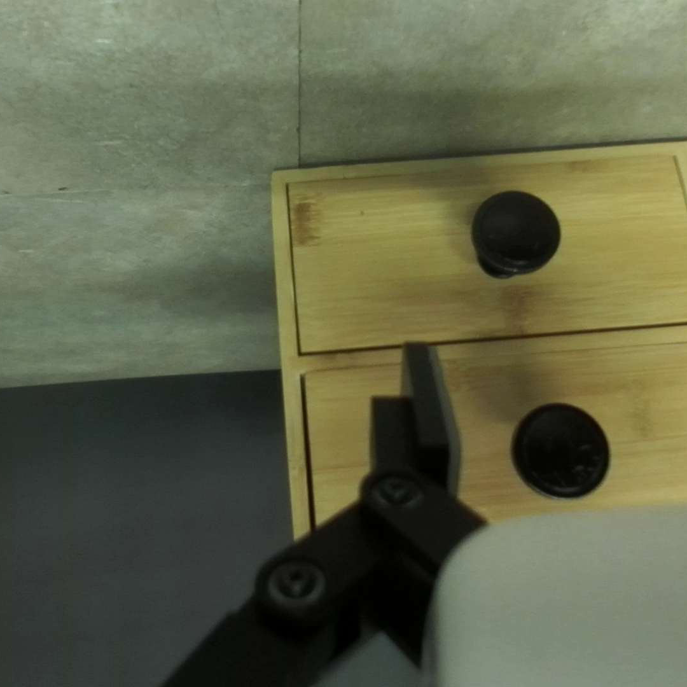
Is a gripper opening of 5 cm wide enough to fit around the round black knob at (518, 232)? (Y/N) Y
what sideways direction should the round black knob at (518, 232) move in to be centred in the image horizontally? left
